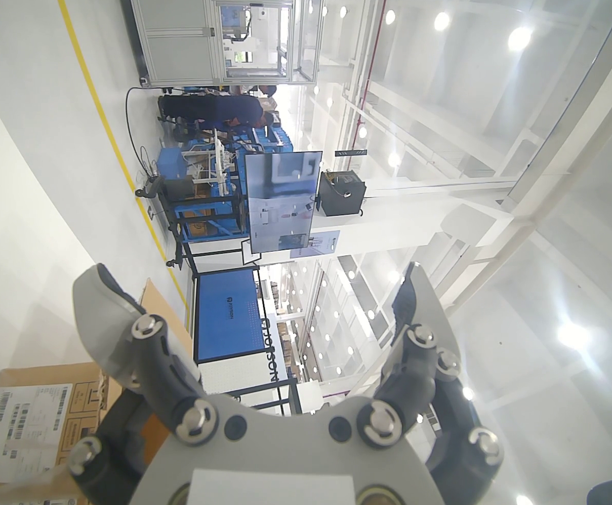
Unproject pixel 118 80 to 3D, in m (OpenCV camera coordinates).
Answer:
(-1.653, -1.527, 1.965)

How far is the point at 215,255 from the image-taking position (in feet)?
12.694

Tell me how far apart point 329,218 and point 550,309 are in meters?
6.168

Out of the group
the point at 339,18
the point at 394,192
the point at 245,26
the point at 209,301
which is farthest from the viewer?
the point at 339,18

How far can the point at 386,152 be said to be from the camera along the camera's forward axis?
831.2 cm

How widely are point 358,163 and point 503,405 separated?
879.1 centimetres

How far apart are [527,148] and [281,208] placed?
20.219ft

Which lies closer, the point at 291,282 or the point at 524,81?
the point at 524,81

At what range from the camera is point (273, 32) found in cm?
269.0

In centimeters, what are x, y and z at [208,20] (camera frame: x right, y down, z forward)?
(-95.1, -228.4, 224.0)

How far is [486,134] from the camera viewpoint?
6.159 meters

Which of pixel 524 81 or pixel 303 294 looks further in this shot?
pixel 303 294

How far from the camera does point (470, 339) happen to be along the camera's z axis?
778.4 centimetres

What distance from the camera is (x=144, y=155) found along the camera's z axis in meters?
2.465

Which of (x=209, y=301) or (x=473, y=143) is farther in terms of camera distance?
(x=473, y=143)

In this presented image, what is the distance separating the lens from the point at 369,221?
4.301 metres

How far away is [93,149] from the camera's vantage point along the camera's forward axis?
4.992 feet

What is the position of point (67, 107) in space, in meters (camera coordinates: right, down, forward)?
(-1.406, -0.864, 1.269)

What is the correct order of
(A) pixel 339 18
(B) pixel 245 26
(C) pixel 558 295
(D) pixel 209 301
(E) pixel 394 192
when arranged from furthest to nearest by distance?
(A) pixel 339 18
(C) pixel 558 295
(E) pixel 394 192
(D) pixel 209 301
(B) pixel 245 26

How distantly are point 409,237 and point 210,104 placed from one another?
4.168 m

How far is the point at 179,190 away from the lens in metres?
2.530

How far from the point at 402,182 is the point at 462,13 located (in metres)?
4.389

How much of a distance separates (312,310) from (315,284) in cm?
103.9
